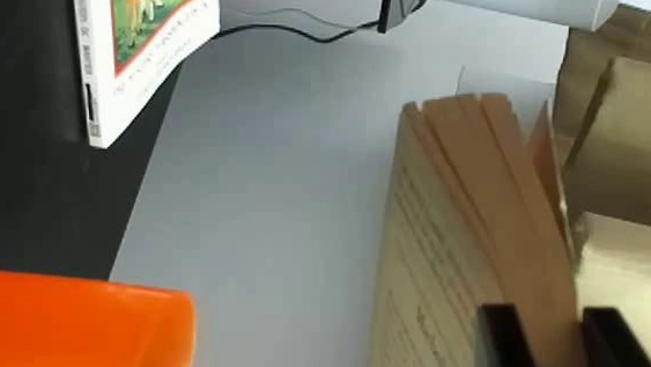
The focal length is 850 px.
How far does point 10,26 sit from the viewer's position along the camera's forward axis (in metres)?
0.329

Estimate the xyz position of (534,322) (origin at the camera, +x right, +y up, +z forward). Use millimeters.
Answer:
(40, -27, 159)

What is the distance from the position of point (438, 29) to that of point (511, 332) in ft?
3.047

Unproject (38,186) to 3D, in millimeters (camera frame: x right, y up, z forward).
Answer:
(-121, -2, 373)

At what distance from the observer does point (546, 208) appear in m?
0.180

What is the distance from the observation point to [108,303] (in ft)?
0.964

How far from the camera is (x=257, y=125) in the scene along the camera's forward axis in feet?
3.083

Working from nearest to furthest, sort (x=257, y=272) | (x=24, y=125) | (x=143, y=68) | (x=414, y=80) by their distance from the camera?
(x=24, y=125)
(x=143, y=68)
(x=257, y=272)
(x=414, y=80)

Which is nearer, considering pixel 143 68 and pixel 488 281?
pixel 488 281

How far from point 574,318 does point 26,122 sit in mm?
261

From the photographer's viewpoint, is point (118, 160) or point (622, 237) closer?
point (118, 160)

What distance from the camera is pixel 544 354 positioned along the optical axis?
154mm

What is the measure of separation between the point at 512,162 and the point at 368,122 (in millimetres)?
767

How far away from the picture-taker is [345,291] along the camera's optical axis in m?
0.822

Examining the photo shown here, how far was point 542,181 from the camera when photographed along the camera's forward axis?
191mm

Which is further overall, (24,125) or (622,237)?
(622,237)

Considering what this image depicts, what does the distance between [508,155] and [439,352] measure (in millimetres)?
50

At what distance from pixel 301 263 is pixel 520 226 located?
0.668m

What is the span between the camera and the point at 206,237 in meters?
0.849

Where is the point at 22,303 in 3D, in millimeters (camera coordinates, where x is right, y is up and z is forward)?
(-102, -41, 293)

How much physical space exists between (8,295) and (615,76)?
1.551 ft

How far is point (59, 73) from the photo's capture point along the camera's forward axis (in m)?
0.373

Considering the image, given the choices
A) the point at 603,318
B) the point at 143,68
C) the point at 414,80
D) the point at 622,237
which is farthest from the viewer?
the point at 414,80
